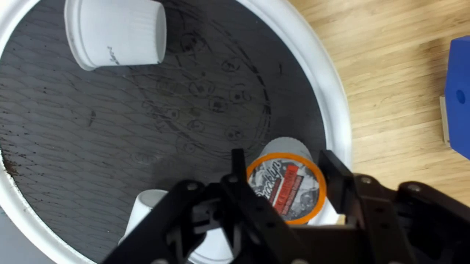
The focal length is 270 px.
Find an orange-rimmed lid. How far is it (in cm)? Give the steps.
Position in the image: (286, 179)
Edges: (262, 156), (319, 211)
Span in the image = sqrt((319 - 262)^2 + (211 - 156)^2) = 79 px
True span ≈ 4.7 cm
Distance from the camera = focal length * true span / span in the image = 270 * 4.7 / 79 = 16.1 cm
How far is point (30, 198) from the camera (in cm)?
24.1
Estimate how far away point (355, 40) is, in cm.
32.3
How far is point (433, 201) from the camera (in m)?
0.107
